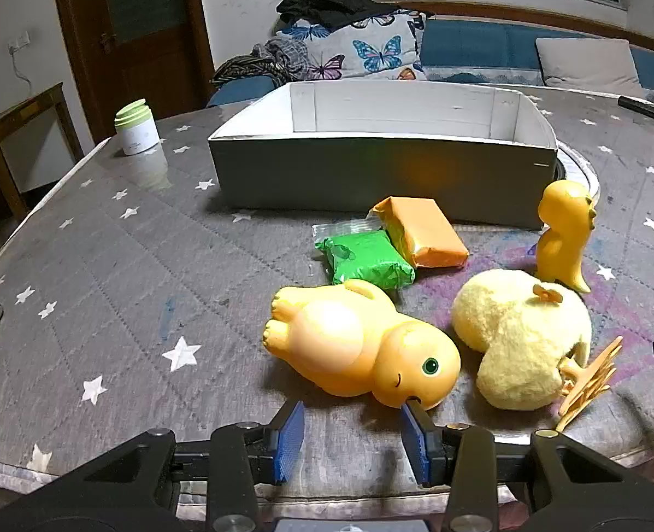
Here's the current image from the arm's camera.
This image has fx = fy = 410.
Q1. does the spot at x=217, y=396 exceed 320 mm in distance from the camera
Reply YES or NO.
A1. NO

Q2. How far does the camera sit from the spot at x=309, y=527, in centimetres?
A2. I'd say 5.8 cm.

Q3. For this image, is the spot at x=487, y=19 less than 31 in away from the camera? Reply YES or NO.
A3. NO

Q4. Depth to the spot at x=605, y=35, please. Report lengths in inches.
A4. Looks like 73.4 in.

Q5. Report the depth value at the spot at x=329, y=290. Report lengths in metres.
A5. Somewhere near 0.198 m.

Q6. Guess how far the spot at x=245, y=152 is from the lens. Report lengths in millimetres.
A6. I'd say 325 mm.

